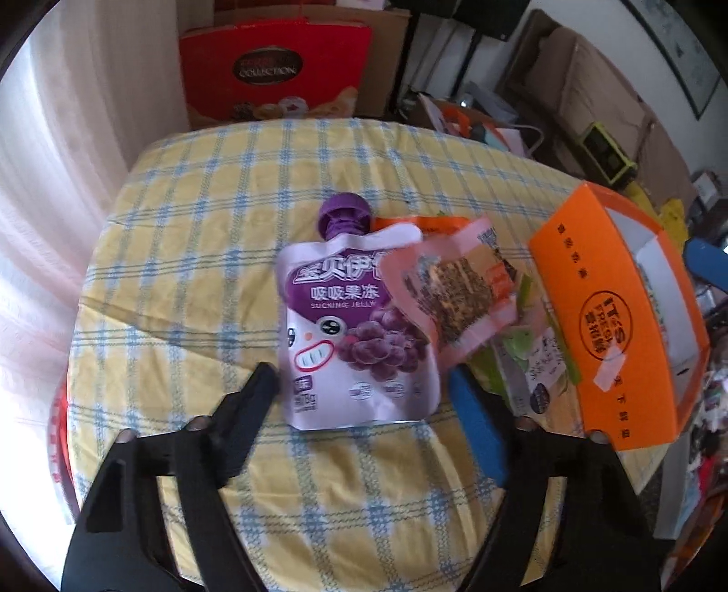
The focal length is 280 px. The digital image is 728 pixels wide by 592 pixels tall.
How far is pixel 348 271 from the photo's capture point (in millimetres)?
129

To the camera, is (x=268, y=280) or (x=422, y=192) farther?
(x=422, y=192)

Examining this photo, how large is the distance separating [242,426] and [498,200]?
0.245m

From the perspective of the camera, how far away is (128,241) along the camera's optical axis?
14.0cm

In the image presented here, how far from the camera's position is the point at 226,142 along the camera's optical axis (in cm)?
19.0

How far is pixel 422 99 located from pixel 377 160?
1.518 ft

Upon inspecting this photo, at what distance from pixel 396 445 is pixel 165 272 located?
0.156m

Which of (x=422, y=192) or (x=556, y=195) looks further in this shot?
(x=556, y=195)

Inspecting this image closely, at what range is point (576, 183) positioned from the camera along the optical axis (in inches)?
11.41

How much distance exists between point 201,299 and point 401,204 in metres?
0.140

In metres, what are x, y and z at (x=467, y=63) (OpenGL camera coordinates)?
(0.335, 0.727, -0.621)

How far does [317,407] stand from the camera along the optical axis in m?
0.100

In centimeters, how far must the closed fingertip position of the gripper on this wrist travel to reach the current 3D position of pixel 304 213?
9.9

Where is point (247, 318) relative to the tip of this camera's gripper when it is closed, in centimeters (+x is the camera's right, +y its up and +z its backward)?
(-5.7, 2.2, -0.3)

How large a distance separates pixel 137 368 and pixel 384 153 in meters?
0.226

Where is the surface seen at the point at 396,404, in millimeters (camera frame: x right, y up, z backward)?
(13, -41, -97)

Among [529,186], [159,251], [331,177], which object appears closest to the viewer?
[159,251]

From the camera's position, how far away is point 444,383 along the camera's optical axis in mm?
110

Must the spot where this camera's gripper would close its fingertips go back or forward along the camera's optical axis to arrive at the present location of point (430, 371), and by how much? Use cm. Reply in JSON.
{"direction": "back", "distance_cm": 2.4}

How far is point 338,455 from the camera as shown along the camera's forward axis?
0.111 m

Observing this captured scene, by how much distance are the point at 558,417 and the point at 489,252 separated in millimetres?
118

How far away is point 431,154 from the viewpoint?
0.222 metres

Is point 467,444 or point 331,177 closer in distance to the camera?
point 467,444

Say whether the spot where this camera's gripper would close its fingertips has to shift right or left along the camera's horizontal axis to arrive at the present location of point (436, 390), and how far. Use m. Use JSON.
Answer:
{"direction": "right", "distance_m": 0.030}

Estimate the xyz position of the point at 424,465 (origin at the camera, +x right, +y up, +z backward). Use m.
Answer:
(0.030, -0.081, -0.113)

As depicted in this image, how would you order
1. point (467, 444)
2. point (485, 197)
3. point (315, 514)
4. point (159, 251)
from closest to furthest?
point (315, 514) < point (467, 444) < point (159, 251) < point (485, 197)

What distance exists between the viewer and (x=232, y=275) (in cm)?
14.2
